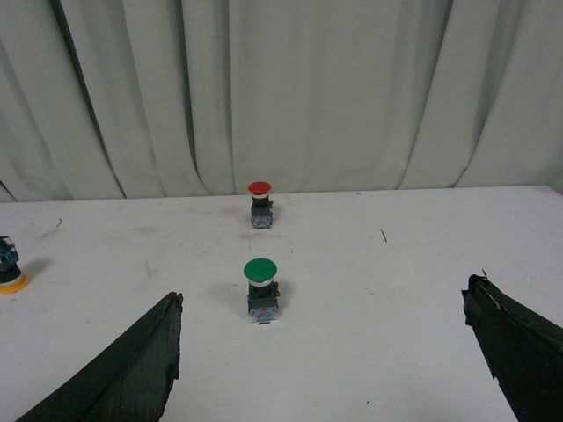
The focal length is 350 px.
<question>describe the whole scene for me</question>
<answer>A white surface holds three small push-button-like parts: one with a red top, one with a green top, and one at the left edge resting on an orange-yellow ring. Pale grey curtains hang behind it. Two dark gripper fingers reach in from the lower left and right.</answer>
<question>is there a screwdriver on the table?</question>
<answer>No, there's no screwdriver on the table.</answer>
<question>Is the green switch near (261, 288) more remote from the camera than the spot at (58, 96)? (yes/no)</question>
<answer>no</answer>
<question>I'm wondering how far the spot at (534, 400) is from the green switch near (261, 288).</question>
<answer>about 33.8 centimeters</answer>
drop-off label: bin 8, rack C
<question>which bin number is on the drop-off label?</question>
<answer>The label says bin 8.</answer>
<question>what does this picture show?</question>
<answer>It shows a gripper's view of a few small push-button-like parts on a white table in front of a pale curtain.</answer>
